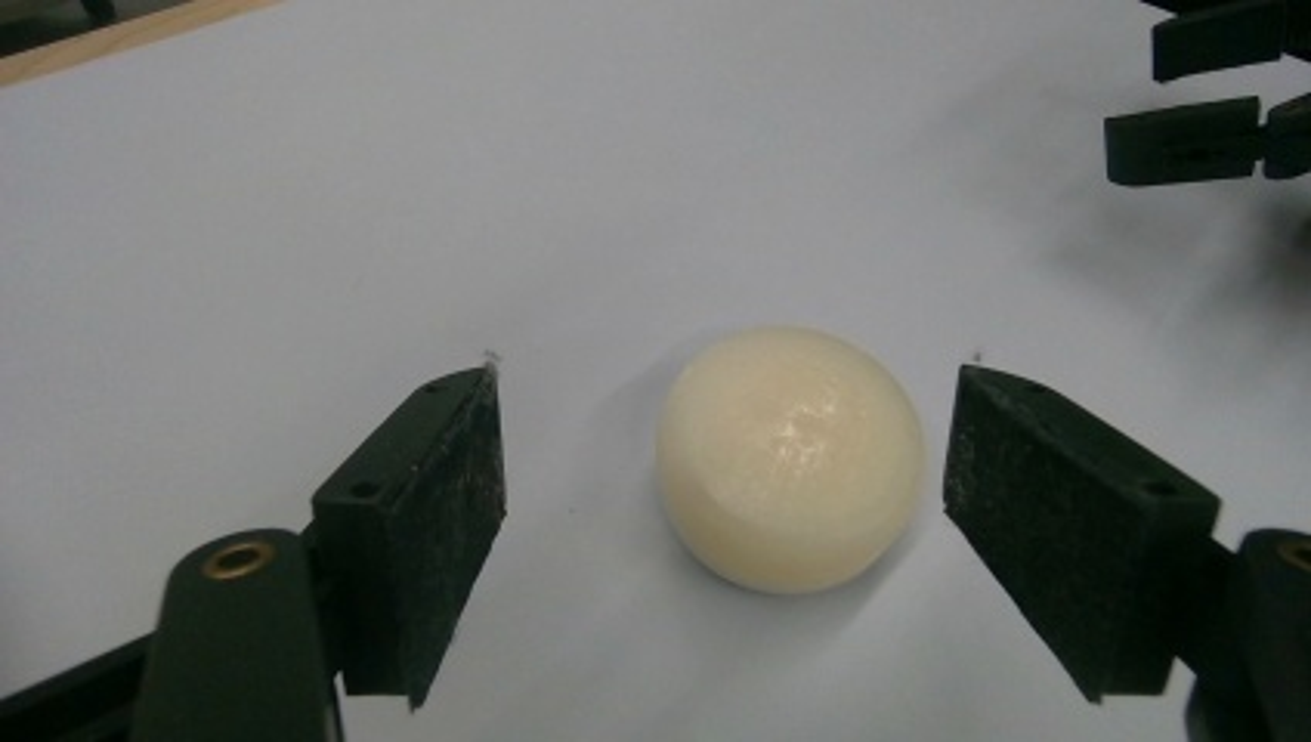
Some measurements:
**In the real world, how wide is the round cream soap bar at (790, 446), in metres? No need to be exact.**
0.06 m

